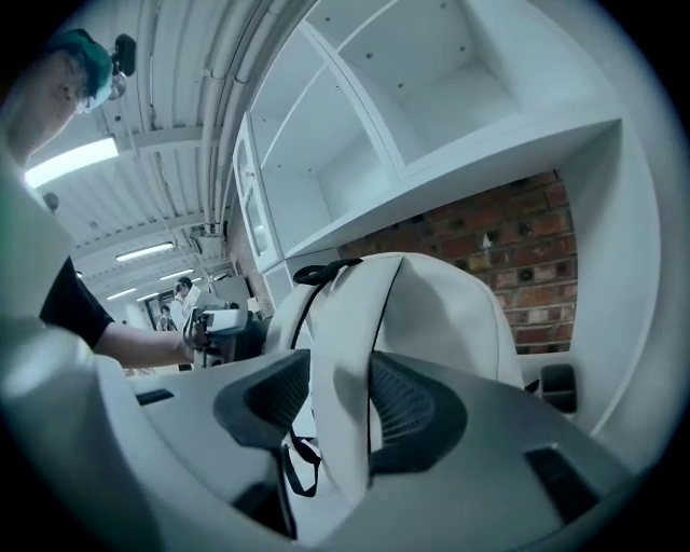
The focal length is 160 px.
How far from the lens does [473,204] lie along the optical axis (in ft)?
1.107

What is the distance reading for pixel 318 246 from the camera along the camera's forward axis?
45.0 cm

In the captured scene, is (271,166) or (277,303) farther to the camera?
(277,303)

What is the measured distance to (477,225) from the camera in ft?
1.140

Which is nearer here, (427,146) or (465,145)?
(465,145)

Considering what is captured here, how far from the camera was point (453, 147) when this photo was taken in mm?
127

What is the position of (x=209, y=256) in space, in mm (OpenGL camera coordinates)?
(-3097, 386, -3172)

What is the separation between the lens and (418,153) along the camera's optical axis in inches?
8.97

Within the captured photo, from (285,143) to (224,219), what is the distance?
9.783 feet

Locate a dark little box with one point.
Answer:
[557,387]

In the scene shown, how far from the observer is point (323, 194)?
24.57 inches

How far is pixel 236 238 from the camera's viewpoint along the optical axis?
248.9 cm

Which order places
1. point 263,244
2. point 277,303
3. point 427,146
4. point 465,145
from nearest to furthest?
point 465,145, point 427,146, point 263,244, point 277,303

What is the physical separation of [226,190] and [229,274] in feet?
6.213

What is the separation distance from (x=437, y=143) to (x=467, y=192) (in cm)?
15.4

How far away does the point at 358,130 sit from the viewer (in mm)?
414

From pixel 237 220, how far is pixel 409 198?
2639mm

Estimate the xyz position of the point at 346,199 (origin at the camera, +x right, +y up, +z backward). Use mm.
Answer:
(15, 260, -553)
